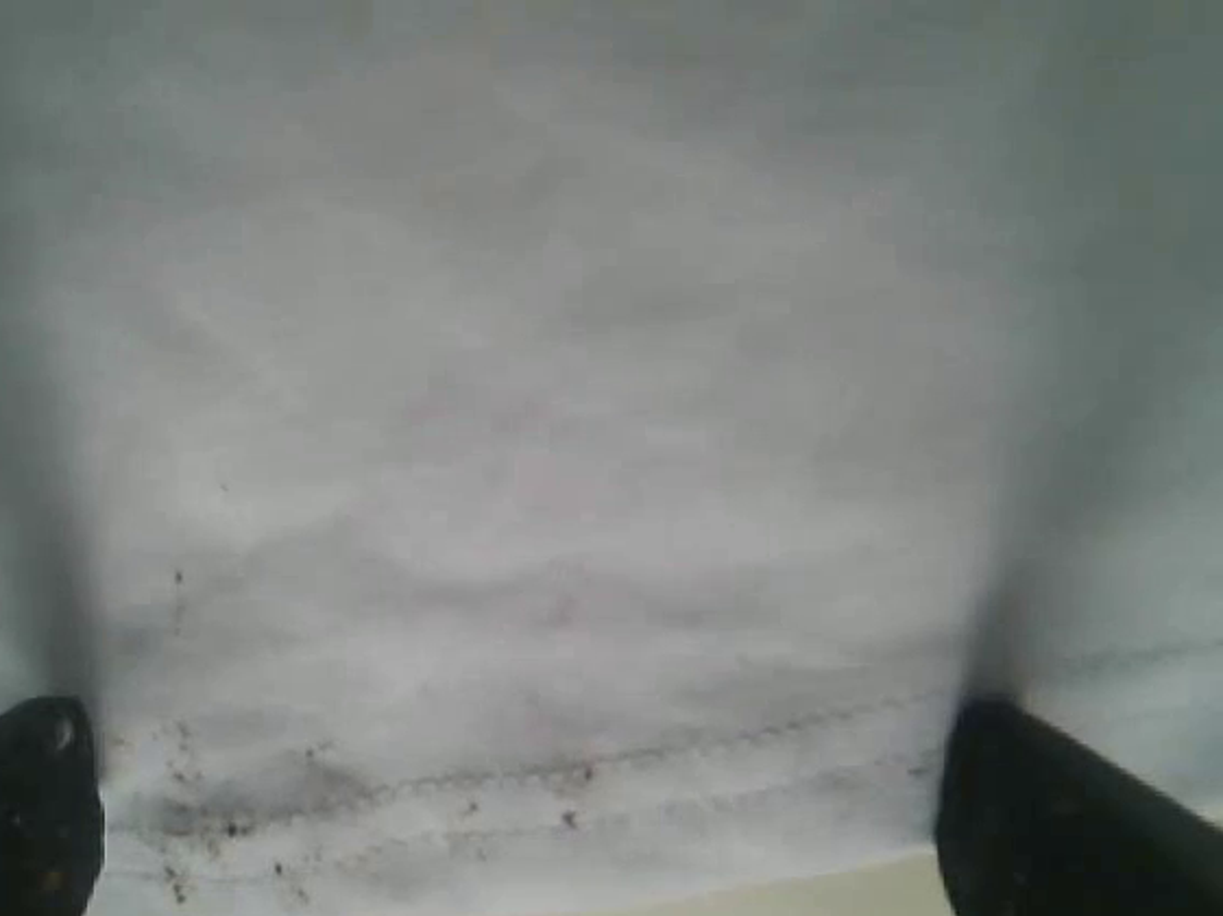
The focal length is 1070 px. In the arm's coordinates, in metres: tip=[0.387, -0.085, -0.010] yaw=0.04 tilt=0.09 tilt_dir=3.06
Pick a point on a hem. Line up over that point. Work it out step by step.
Hem: pixel (485, 810)
Where the gripper would land: (520, 748)
Error right in the image ~ -0.003 m
Error up in the image ~ -0.008 m
Image right, in the arm's axes = (cos(yaw), sin(yaw)) = (cos(0.04), sin(0.04)) = (0.999, 0.040)
Image up, in the arm's axes = (-sin(yaw), cos(yaw)) = (-0.040, 0.999)
Move = error right * image right + error up * image up = -0.003 * (0.999, 0.040) + (-0.008) * (-0.040, 0.999) = (-0.003, -0.008) m
Goal = tip + move = (0.387, -0.085) + (-0.003, -0.008) = (0.384, -0.093) m
Length of the move = sqrt((-0.003)**2 + (-0.008)**2) = 0.009 m
Lined up before moving (within 0.02 m)? 0.009 < 0.02, so yes
